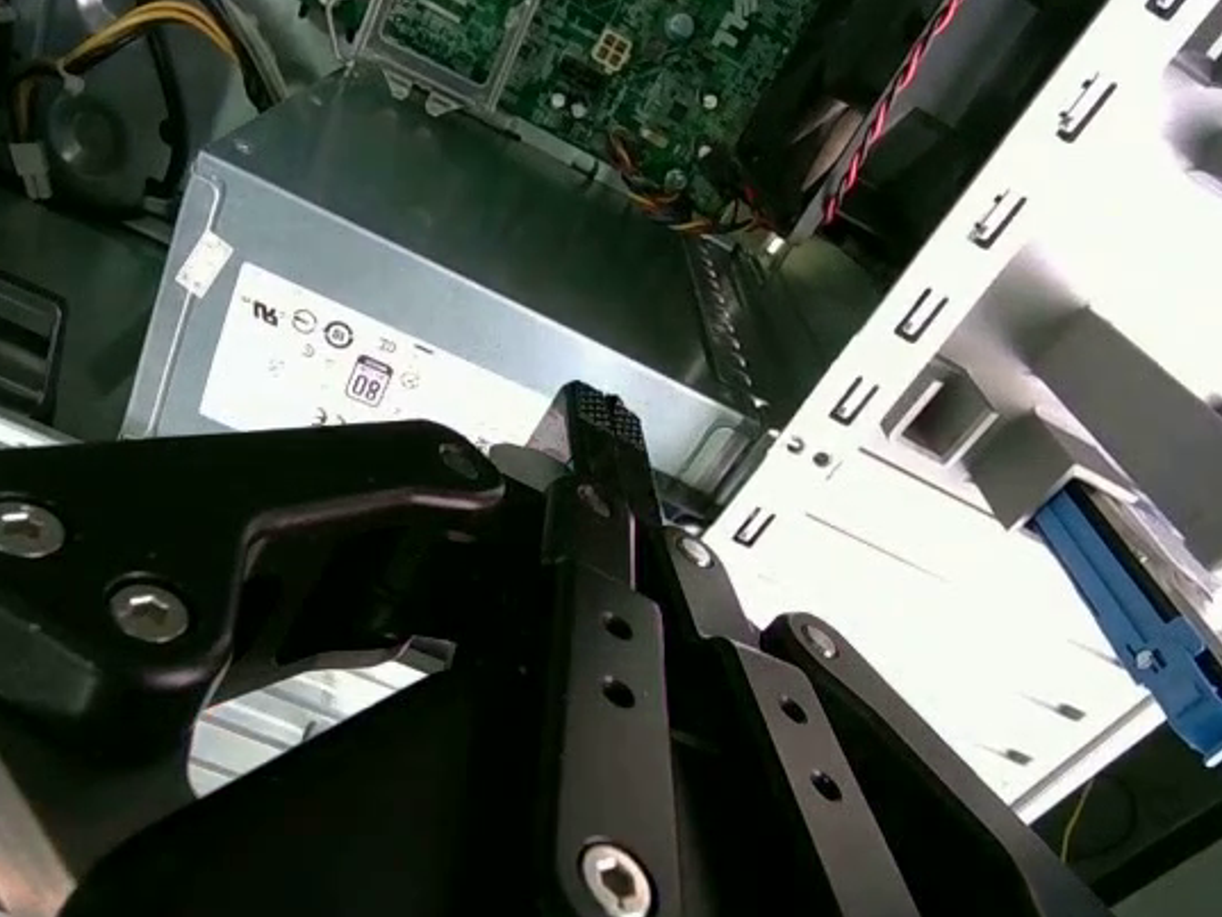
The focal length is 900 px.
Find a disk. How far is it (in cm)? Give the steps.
Position in the image: (1141, 633)
Opposite edges: (1112, 648), (1166, 606)
Span in the image = sqrt((1166 - 1112)**2 + (648 - 606)**2) = 68 px
Physical span ~ 2.1 cm
Distance = focal length * physical span / span in the image = 900 * 2.1 / 68 = 27.8 cm
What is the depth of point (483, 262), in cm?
21.1
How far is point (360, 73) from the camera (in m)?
0.29
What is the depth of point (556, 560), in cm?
10.7
